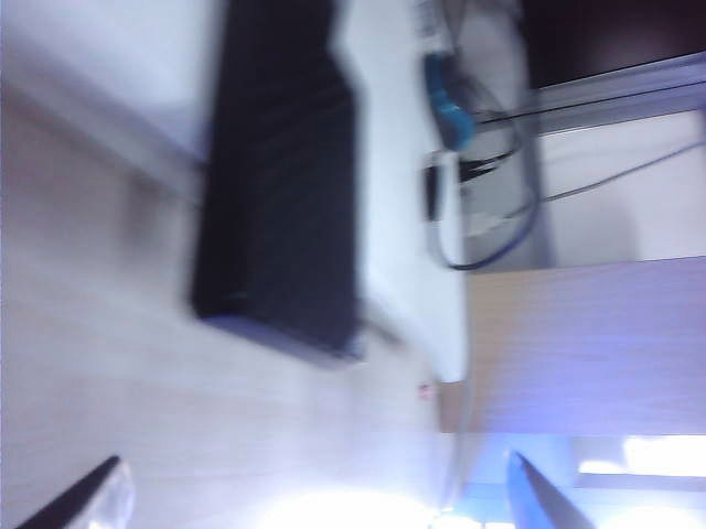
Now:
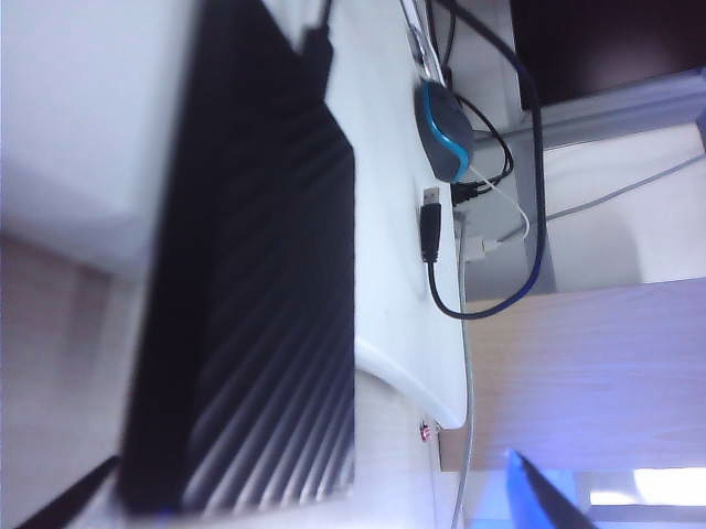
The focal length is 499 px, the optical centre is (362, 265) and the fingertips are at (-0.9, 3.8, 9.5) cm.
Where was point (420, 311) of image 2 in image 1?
[422, 264]
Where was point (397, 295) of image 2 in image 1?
[402, 247]
